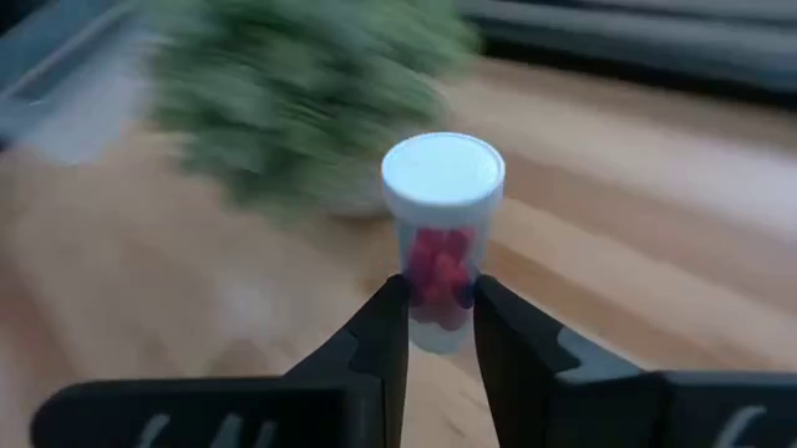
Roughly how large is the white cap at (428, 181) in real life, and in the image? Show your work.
Physical size ≈ 2.4 cm
Edge pixels: (382, 185), (504, 175)
Apparent size = sqrt((504 - 382)^2 + (185 - 175)^2) = 122 px
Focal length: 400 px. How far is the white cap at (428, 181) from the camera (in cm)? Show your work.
Depth = focal length * physical size / apparent size = 400 * 2.4 / 122 = 7.9 cm
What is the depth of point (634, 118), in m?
0.216
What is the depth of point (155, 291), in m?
0.255
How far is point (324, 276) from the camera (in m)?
0.221
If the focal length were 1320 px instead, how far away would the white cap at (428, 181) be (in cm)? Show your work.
Depth = focal length * physical size / apparent size = 1320 * 2.4 / 122 = 26.0 cm
